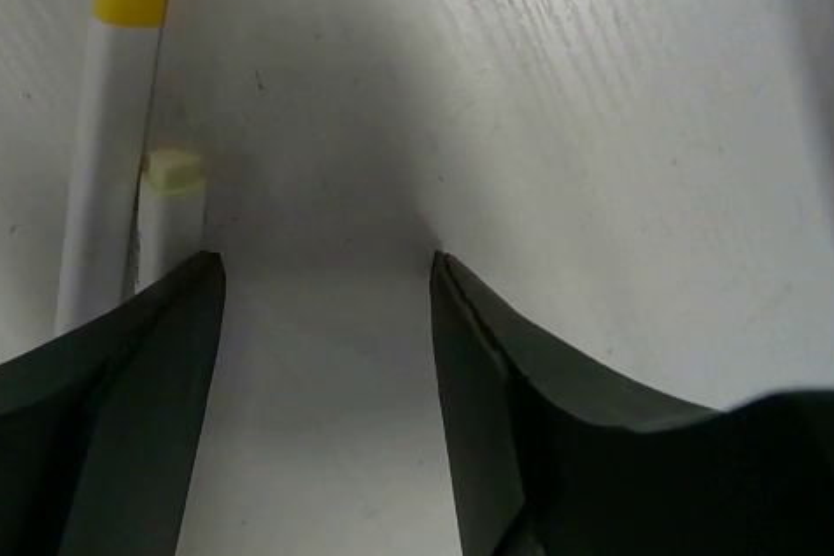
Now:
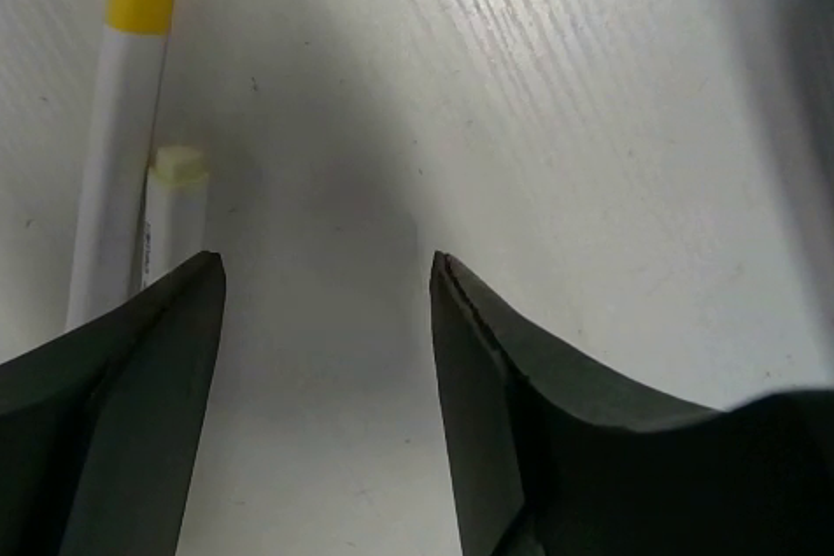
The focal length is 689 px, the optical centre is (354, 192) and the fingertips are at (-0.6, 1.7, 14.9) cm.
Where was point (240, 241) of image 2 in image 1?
[242, 251]
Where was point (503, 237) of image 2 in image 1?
[530, 251]
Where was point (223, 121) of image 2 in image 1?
[223, 123]
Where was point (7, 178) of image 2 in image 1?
out of view
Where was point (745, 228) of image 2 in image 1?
[797, 246]
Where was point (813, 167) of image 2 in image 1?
out of view
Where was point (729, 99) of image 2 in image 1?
[787, 103]
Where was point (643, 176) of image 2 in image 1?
[687, 187]
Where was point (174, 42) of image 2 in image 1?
[169, 35]
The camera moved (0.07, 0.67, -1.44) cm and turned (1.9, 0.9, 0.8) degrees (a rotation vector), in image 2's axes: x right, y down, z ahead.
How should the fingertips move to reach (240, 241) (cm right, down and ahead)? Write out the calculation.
Same point in image 1: (242, 251)
Lens distortion: small
With the camera's turn undone = (242, 251) rotated by (-1.9, -0.9, -0.8) degrees = (231, 276)
Parallax in y = 276 - 241 = 35 px
Pixels from centre = 276 - 192 = 84 px
Depth = (focal length × move down - pixels from centre × move ahead) / parallax = (689 × 0.67 - 84 × (-1.44)) / 35 = (461.63 - (-120.96)) / 35 = 582.59 / 35 = 16.6 cm
Right of the camera = (x - centre x) × depth / focal length = (240 - 354) × 16.6 / 689 = -2.7 cm
Down from the camera = (y - centre y) × depth / focal length = (241 - 192) × 16.6 / 689 = 1.2 cm
From the fingertips = (right, down, depth) - fingertips = (-2.7, 1.2, 16.6) - (-0.6, 1.7, 14.9) = (-2.1, -0.5, 1.7) cm
If I closed now, would that point be between the fingertips? maybe
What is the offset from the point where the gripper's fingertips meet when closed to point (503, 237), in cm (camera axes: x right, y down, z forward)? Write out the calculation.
Same point in image 1: (530, 251)
Lens distortion: small
With the camera's turn undone = (530, 251) rotated by (-1.9, -0.9, -0.8) degrees = (520, 271)
Parallax in y = 271 - 237 = 34 px
Pixels from centre = 271 - 192 = 79 px
Depth = (focal length × move down - pixels from centre × move ahead) / parallax = (689 × 0.67 - 79 × (-1.44)) / 34 = (461.63 - (-113.76)) / 34 = 575.39 / 34 = 16.9 cm
Right of the camera = (x - centre x) × depth / focal length = (503 - 354) × 16.9 / 689 = 3.7 cm
Down from the camera = (y - centre y) × depth / focal length = (237 - 192) × 16.9 / 689 = 1.1 cm
From the fingertips = (right, down, depth) - fingertips = (3.7, 1.1, 16.9) - (-0.6, 1.7, 14.9) = (4.3, -0.6, 2.0) cm
If I closed now, would that point be between the fingertips? no
